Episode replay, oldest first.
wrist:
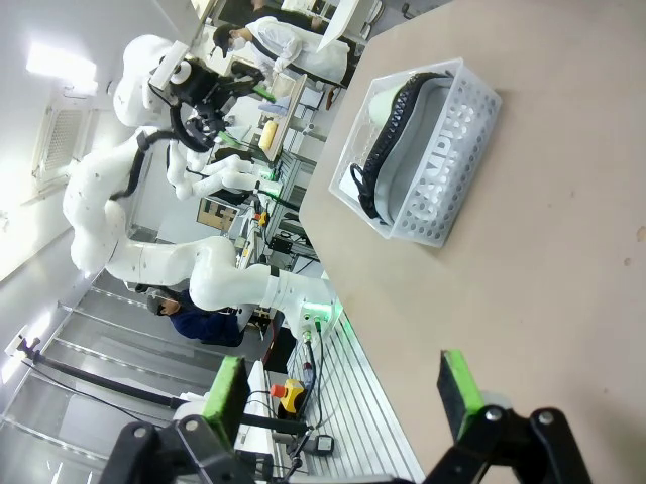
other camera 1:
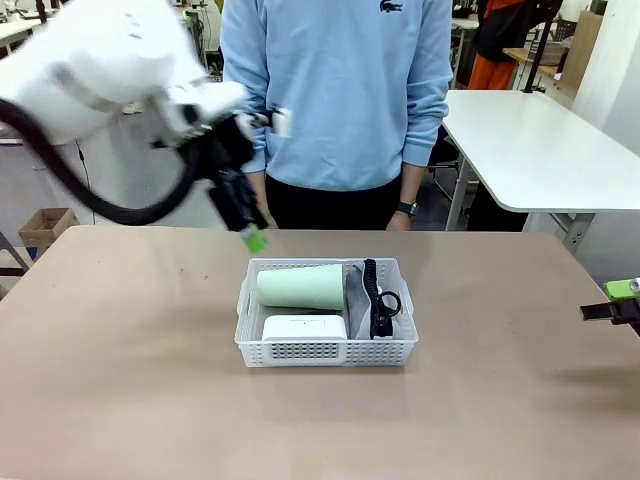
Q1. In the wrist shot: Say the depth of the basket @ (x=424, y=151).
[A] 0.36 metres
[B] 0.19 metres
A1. A

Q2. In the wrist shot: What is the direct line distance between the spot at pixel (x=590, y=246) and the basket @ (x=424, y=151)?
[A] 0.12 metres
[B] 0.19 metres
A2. B

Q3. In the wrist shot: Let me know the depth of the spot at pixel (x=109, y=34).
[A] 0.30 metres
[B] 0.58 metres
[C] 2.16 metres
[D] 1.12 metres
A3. C

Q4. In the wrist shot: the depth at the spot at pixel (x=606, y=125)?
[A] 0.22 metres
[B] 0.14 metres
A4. A

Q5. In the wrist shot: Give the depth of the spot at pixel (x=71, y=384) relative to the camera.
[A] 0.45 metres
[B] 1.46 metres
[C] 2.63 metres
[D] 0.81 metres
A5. C

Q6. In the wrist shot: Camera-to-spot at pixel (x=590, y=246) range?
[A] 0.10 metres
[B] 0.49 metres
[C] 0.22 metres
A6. C

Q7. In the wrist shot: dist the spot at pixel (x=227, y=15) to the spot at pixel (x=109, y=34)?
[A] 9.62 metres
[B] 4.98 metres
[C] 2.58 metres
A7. C

